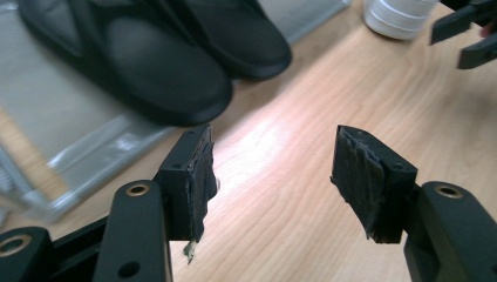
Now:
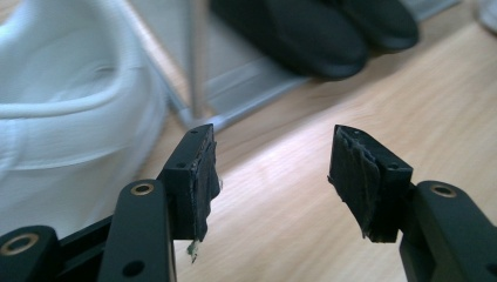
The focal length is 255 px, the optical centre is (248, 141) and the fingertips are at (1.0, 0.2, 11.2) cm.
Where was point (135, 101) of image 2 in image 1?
out of view
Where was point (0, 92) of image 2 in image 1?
out of view
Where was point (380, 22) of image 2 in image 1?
[248, 52]
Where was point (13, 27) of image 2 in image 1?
out of view
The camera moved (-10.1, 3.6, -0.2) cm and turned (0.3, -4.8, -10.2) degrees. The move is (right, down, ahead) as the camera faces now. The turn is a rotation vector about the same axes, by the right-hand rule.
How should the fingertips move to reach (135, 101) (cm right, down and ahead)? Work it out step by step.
Same point in image 1: out of view, so can't triangulate
Estimated depth ~ 14.4 cm
Right of the camera = (x - centre x) * depth / focal length = (135 - 248) * 14.4 / 255 = -6.4 cm
Down from the camera = (y - centre y) * depth / focal length = (101 - 141) * 14.4 / 255 = -2.3 cm
From the fingertips = (right, down, depth) - fingertips = (-6.4, -2.3, 14.4) - (1.0, 0.2, 11.2) = (-7.4, -2.5, 3.2) cm
Between the fingers? no
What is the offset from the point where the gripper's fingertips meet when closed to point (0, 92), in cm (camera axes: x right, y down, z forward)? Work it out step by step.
Same point in image 1: out of view, so can't triangulate
Estimated depth ~ 15.1 cm
Right of the camera = (x - centre x) * depth / focal length = (0 - 248) * 15.1 / 255 = -14.7 cm
Down from the camera = (y - centre y) * depth / focal length = (92 - 141) * 15.1 / 255 = -2.9 cm
From the fingertips = (right, down, depth) - fingertips = (-14.7, -2.9, 15.1) - (1.0, 0.2, 11.2) = (-15.7, -3.1, 3.9) cm
Between the fingers? no
